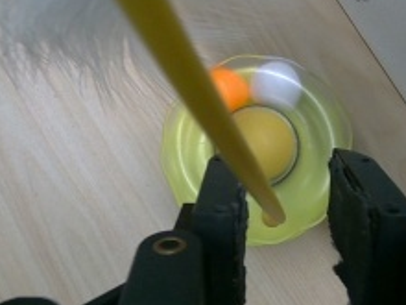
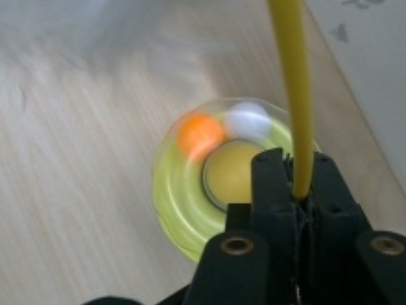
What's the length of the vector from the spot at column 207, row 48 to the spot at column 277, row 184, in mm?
194mm.
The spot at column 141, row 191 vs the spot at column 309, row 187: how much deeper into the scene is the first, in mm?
170mm.
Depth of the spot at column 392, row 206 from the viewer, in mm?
257mm.
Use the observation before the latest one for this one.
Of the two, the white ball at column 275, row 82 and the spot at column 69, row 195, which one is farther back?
The spot at column 69, row 195.
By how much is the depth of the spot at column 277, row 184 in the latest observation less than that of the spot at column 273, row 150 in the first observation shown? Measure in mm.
82mm.
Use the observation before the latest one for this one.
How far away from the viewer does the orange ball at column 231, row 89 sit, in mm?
181mm.
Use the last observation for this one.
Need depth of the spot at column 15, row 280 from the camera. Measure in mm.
255mm.
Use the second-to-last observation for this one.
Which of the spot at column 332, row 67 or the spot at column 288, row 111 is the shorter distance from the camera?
The spot at column 288, row 111.
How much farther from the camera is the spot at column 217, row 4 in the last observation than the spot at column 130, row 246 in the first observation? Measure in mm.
47mm.
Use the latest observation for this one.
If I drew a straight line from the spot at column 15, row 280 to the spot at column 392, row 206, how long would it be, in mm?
242mm.
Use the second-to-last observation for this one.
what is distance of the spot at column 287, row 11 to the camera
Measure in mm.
236mm.
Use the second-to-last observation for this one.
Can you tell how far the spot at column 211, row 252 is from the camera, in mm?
79mm.
